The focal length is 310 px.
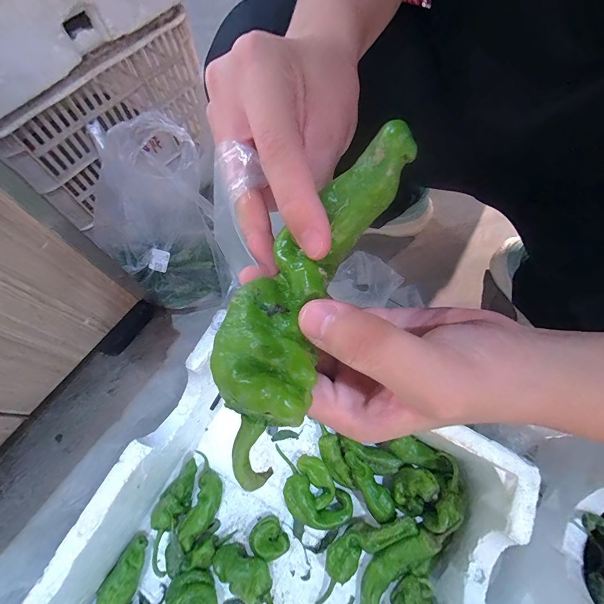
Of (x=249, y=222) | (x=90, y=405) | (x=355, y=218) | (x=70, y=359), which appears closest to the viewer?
(x=355, y=218)

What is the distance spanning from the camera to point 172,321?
0.629m

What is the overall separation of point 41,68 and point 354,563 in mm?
784

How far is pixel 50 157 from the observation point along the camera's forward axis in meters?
0.480

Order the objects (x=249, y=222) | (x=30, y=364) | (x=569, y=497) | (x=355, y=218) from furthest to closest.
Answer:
(x=30, y=364) > (x=569, y=497) > (x=249, y=222) > (x=355, y=218)

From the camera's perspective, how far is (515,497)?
13.45 inches

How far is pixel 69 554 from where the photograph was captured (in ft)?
1.098

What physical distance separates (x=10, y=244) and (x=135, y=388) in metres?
0.333

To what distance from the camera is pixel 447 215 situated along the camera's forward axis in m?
0.693

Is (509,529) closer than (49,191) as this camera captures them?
Yes

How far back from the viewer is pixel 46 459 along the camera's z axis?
0.535m

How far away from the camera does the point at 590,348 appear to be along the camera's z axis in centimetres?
14.5

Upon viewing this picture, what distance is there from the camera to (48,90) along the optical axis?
437 millimetres

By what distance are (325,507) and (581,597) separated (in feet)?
0.919

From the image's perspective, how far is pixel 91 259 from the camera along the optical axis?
620mm

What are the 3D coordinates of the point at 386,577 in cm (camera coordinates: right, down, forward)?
(11.1, 36.2, 40.2)

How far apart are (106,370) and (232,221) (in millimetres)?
378

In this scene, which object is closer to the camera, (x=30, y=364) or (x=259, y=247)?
(x=259, y=247)

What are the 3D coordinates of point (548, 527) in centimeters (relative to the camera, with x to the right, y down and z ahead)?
(30.3, 27.8, 37.7)

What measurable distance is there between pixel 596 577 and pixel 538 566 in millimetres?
53

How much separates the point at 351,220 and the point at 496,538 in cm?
42.0

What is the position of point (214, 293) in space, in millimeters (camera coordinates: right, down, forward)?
(-178, -18, 626)

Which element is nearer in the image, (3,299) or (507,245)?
(3,299)
